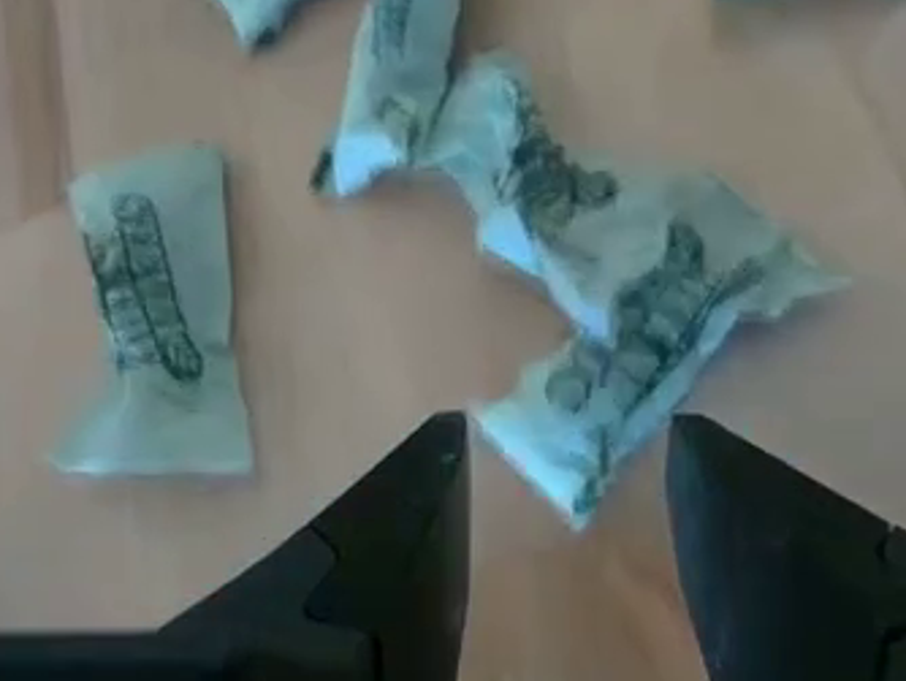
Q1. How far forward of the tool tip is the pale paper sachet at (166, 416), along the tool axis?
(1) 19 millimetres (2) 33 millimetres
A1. 1

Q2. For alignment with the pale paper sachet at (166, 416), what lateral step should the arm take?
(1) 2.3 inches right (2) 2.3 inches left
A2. 2

